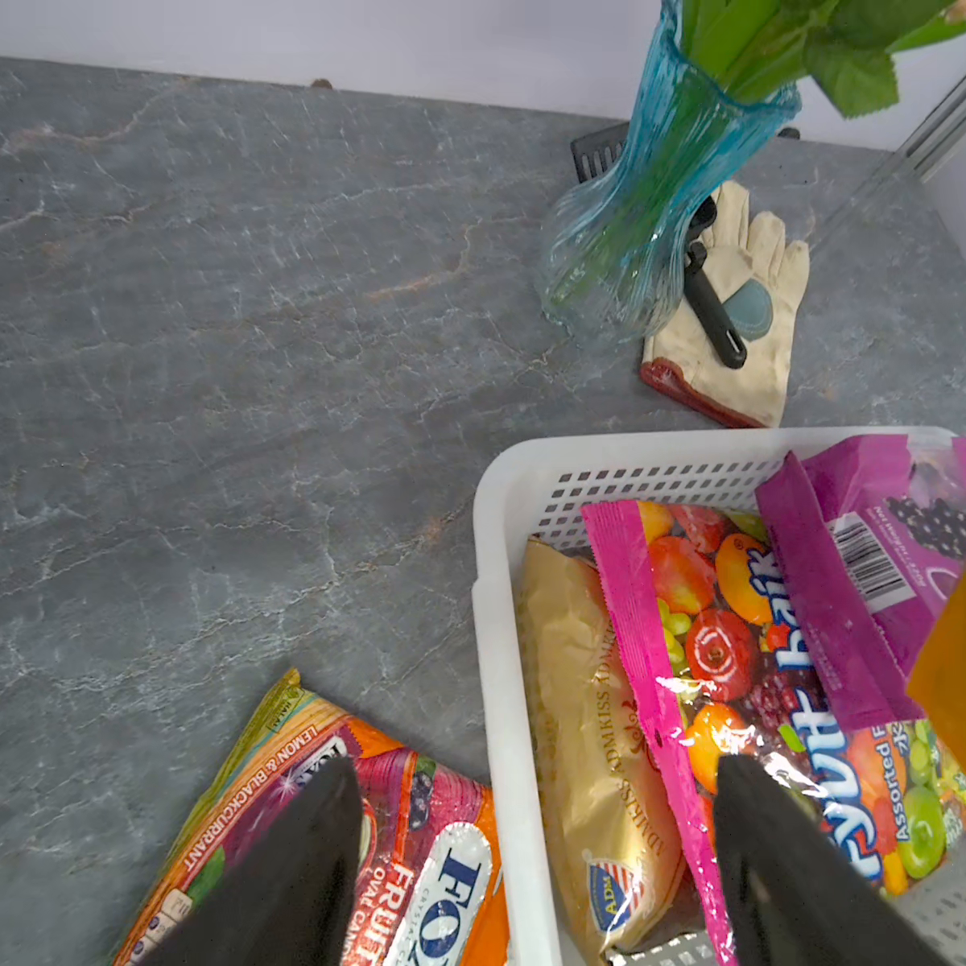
* **hand-frame displacement to the fruit bag at (431, 877) (mm; use signs: + is left and up and forward):** (48, -191, 90)
* **the white basket at (710, 468) lateral offset from jaws (mm; positive means left):** -103
* **sideways move to the purple grape bag at (876, 511) (mm; count left as positive):** -176
* **remaining stroke from fingertips to the purple grape bag at (876, 511) (mm):** 177
